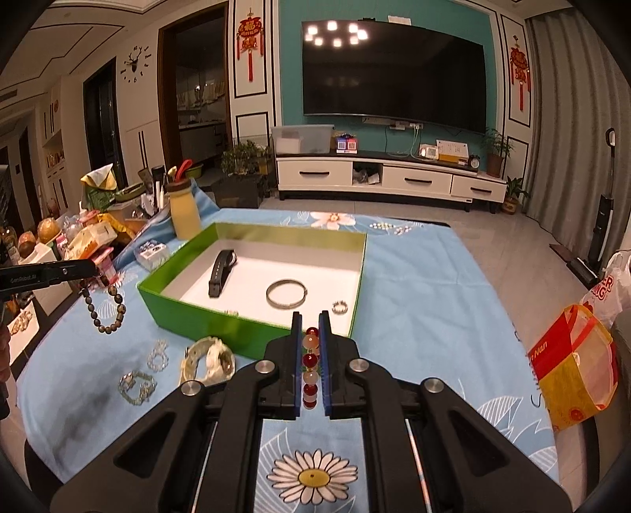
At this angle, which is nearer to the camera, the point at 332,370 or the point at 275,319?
the point at 332,370

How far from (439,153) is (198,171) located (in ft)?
9.87

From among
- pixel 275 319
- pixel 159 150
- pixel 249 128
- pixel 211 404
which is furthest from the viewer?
pixel 159 150

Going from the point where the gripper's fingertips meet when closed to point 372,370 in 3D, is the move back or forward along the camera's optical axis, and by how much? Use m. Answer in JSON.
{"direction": "back", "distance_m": 0.059}

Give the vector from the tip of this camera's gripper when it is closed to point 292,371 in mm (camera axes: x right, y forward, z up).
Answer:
(-8, -55, -1)

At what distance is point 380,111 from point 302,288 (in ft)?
6.42

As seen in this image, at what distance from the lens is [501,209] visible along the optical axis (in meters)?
1.88

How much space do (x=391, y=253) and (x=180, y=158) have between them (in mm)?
2910

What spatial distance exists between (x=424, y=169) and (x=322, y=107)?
3.269ft

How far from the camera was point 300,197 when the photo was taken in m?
2.02

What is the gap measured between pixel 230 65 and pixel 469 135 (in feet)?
7.60

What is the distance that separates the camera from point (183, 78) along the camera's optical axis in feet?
9.40

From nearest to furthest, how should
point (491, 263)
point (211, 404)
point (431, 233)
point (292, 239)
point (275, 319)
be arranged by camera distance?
point (211, 404), point (275, 319), point (292, 239), point (431, 233), point (491, 263)

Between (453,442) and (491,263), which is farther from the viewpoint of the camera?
(491,263)

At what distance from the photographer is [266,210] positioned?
0.63 m

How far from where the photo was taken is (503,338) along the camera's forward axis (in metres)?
0.25

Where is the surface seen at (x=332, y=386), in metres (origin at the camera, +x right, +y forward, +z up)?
(0.006, 0.069, -0.041)

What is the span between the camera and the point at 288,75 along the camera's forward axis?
168.7 centimetres

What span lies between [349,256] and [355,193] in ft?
5.53

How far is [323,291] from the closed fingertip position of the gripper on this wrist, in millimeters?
235

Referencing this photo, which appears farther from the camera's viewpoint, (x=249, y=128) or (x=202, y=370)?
(x=249, y=128)

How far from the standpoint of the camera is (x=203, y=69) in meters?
2.94

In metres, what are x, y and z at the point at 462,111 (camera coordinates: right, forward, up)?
(1.339, 1.556, 1.289)

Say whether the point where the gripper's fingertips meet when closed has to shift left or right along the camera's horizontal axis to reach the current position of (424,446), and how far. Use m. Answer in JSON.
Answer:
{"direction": "right", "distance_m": 0.030}

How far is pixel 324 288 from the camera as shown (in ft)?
1.21

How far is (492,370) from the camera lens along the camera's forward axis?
21.3 cm

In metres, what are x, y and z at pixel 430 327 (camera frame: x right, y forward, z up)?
(0.159, 0.289, -0.095)
